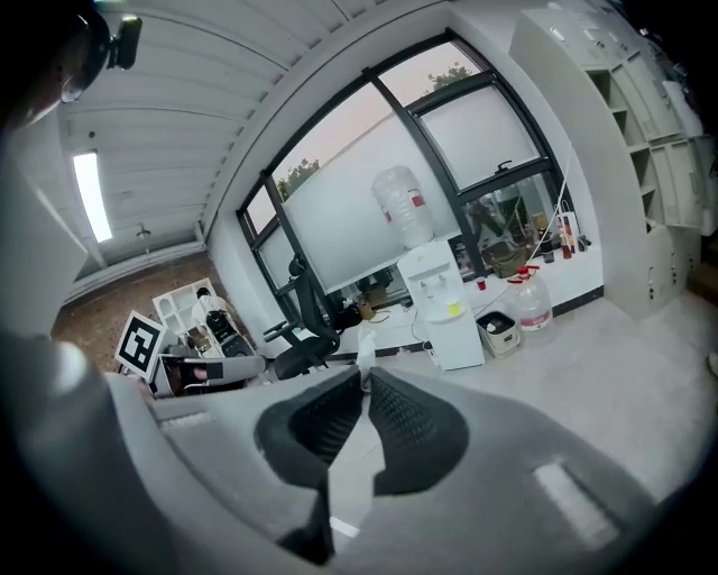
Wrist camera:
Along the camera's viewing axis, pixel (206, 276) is 260.5 centimeters out.
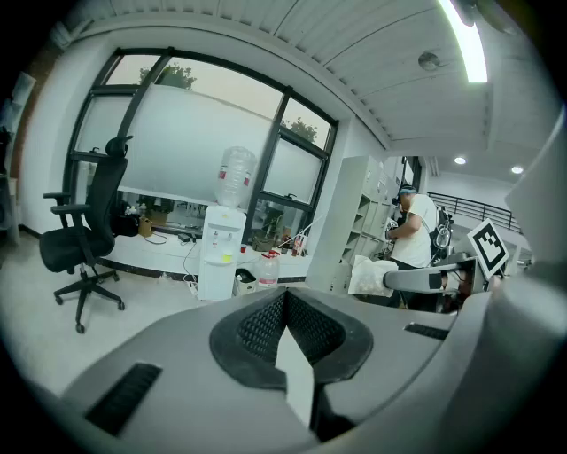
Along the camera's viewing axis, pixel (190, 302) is 95.7 centimeters out.
